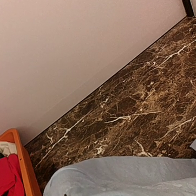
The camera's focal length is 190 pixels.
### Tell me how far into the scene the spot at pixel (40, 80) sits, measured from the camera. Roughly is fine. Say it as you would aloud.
twenty-four inches

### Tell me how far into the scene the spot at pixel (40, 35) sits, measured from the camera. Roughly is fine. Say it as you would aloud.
twenty-two inches

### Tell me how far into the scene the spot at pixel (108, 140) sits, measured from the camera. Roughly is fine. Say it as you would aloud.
nineteen inches

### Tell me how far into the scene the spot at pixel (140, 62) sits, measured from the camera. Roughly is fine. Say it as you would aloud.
twenty-seven inches

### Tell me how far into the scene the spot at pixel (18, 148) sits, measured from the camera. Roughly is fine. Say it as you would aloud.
eighteen inches

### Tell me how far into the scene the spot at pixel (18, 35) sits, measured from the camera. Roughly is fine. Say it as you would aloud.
twenty-one inches

